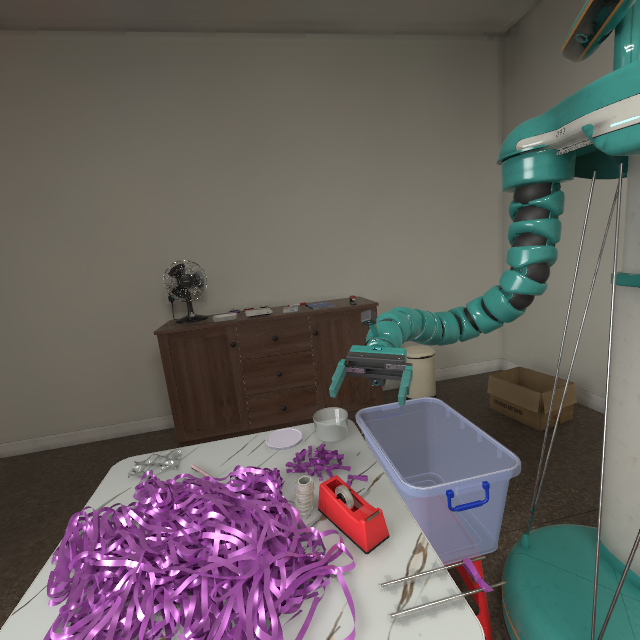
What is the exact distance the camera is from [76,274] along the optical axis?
2.264 meters

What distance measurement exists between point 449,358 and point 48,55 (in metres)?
3.430

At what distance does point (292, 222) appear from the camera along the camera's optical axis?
8.119ft

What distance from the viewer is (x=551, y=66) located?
86.03 inches

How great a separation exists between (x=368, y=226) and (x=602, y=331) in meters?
1.639

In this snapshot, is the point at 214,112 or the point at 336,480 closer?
the point at 336,480

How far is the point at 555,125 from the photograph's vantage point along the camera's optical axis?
0.745m

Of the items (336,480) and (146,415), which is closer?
(336,480)

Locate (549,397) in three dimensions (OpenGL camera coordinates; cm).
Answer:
(132.9, -44.9, -198.4)

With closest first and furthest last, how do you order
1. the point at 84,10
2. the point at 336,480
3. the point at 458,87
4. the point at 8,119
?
the point at 336,480, the point at 84,10, the point at 8,119, the point at 458,87

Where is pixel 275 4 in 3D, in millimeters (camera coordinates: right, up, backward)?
(-260, 1843, -2002)

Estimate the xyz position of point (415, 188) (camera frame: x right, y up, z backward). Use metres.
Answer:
(0.727, 1.001, -2.607)

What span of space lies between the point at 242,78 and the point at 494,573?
114.96 inches

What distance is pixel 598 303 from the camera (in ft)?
6.852

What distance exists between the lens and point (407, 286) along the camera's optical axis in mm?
2726

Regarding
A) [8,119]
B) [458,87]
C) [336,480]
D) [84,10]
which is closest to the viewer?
[336,480]

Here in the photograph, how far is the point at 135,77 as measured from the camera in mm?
2147

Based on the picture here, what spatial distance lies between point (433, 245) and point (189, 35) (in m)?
2.174

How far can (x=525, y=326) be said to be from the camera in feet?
8.824

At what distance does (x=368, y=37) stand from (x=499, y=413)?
2711mm

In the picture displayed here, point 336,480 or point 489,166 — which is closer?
point 336,480

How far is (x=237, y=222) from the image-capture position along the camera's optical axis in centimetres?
240.3

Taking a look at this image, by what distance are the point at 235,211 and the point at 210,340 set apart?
930 mm
